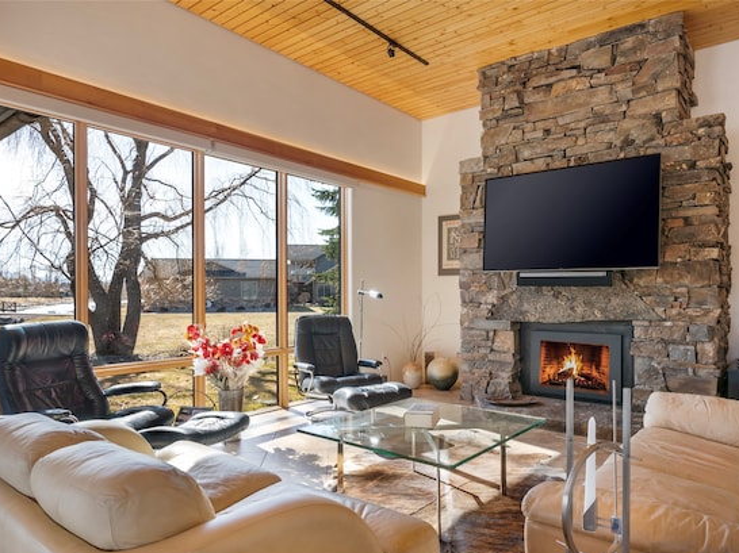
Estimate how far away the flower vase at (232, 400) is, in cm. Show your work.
Edge pixels: (217, 399), (243, 399)
Physical span ≈ 18.5 cm
Span in pixels = 243 − 217 = 26 px
Focal length ≈ 480 px
Depth = focal length × physical span ÷ span in pixels = 480 × 18.5 ÷ 26 = 341.5 cm
